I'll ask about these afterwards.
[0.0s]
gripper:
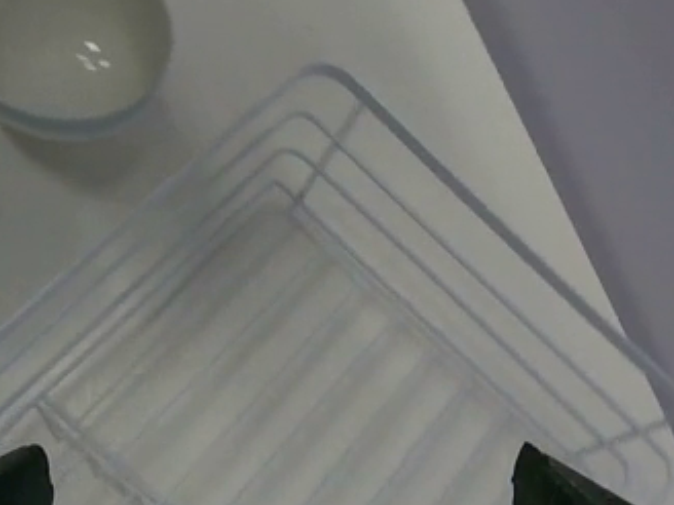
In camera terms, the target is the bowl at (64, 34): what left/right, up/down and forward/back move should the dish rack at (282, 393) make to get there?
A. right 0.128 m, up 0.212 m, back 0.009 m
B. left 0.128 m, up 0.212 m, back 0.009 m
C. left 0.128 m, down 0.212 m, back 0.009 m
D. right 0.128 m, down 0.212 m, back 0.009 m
B
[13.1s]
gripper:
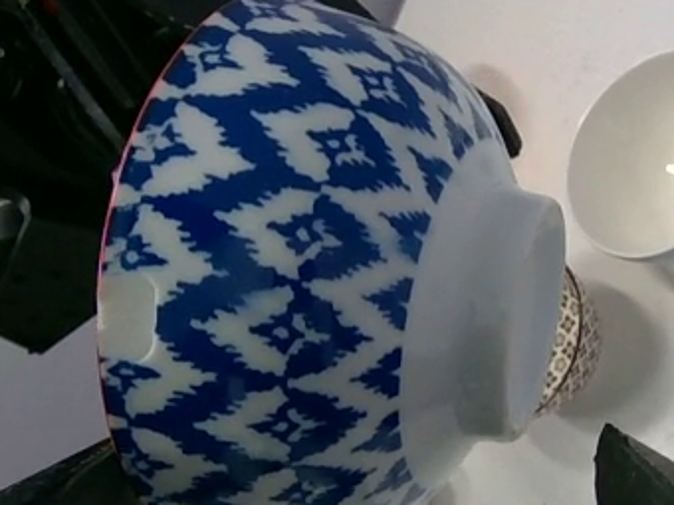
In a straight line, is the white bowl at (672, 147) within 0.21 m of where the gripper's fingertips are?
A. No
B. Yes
A
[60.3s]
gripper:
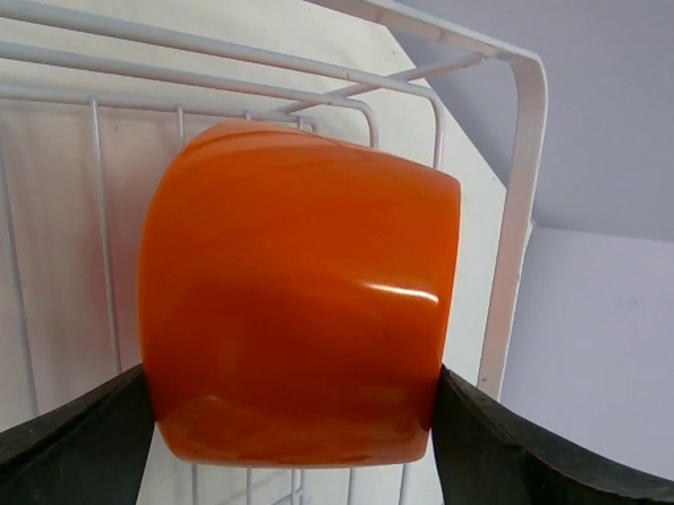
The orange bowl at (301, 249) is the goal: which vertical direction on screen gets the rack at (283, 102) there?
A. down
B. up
A
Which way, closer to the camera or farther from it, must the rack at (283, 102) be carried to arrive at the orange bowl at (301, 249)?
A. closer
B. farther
A
